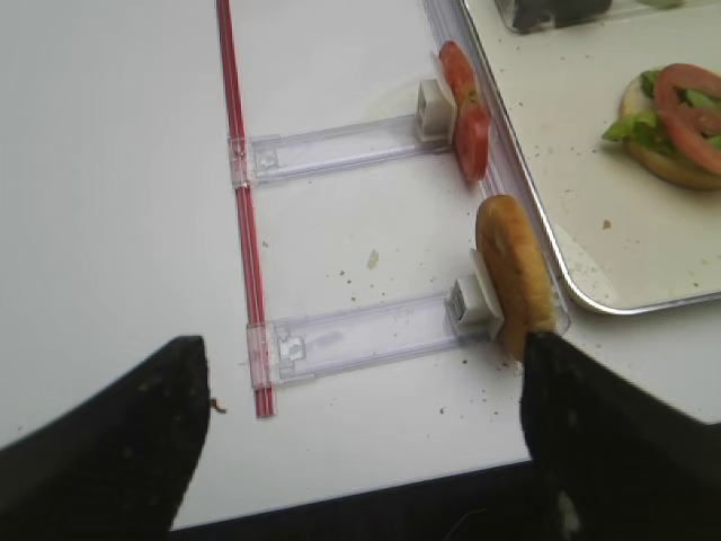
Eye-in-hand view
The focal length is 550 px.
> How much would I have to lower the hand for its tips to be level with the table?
203 millimetres.
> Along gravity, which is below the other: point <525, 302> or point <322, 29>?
Point <322, 29>.
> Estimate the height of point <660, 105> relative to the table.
36 millimetres.
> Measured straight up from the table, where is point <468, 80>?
55 millimetres.
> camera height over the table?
324 millimetres.
